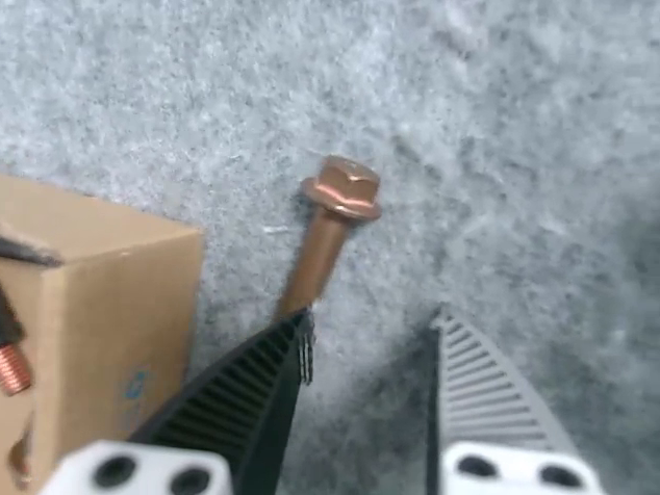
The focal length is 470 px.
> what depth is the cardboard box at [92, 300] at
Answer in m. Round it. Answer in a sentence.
The cardboard box at [92, 300] lies at roughly 0.10 m from the camera.
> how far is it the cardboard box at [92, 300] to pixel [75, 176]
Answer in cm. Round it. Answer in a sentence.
Measured in 3D, the distance from the cardboard box at [92, 300] to pixel [75, 176] is 7 cm.
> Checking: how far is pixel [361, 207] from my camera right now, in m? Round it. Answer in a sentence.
Along the camera's viewing axis, pixel [361, 207] is 0.11 m out.
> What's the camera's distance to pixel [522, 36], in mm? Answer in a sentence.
The distance from the camera to pixel [522, 36] is 102 mm.
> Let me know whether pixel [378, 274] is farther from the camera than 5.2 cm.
Yes
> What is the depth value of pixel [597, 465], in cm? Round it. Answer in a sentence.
In camera coordinates, pixel [597, 465] has a depth of 12 cm.
